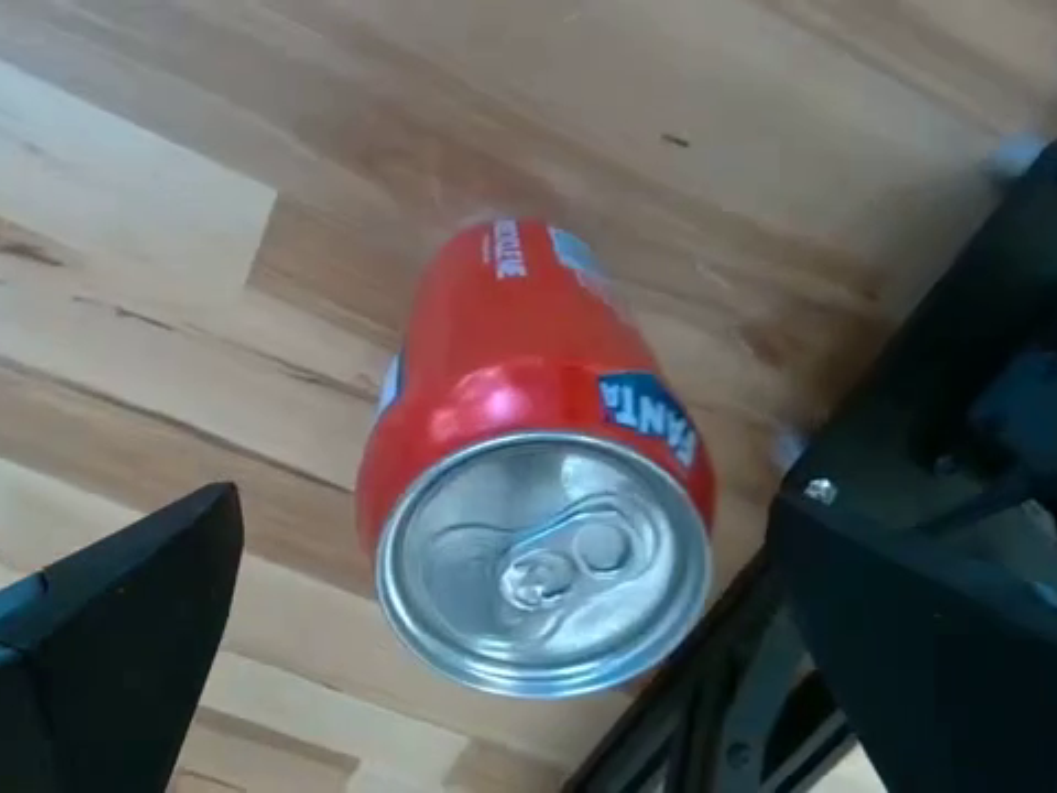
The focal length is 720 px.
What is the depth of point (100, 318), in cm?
23.0
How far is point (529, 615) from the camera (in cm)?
12.8
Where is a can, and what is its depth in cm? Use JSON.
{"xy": [534, 512], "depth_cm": 12.0}
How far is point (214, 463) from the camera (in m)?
0.253
